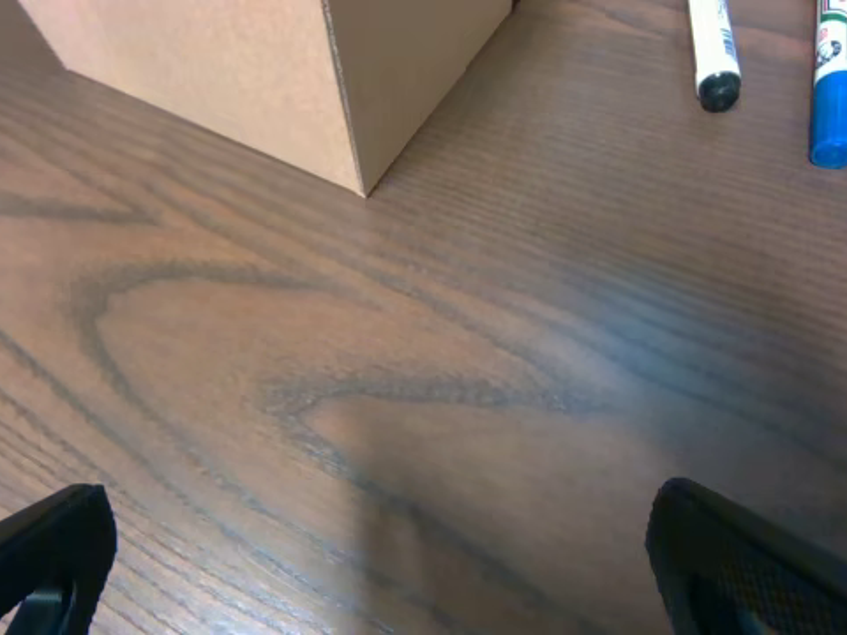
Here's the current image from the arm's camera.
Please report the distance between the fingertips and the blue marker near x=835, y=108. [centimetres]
24
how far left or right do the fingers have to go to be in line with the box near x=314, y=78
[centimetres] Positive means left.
2
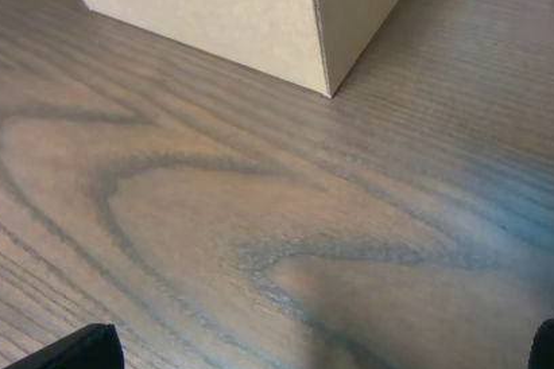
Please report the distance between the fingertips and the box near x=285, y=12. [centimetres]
16
